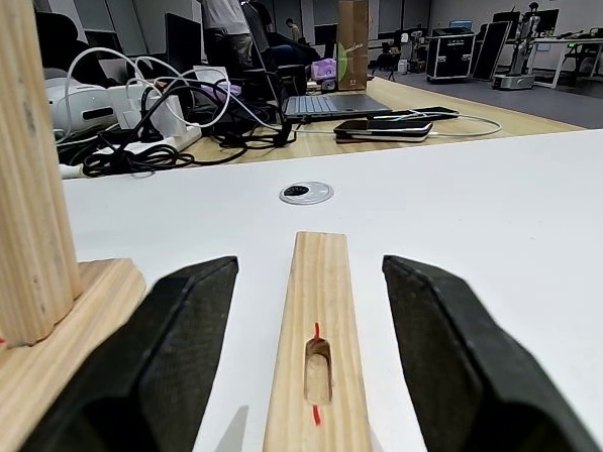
[INFO] camera range to the point at [372, 197]: 0.309 m
[INFO] est. distance the point at [103, 302] to the point at [372, 197]: 0.238 m
[INFO] distance camera to the point at [285, 357]: 0.126 m
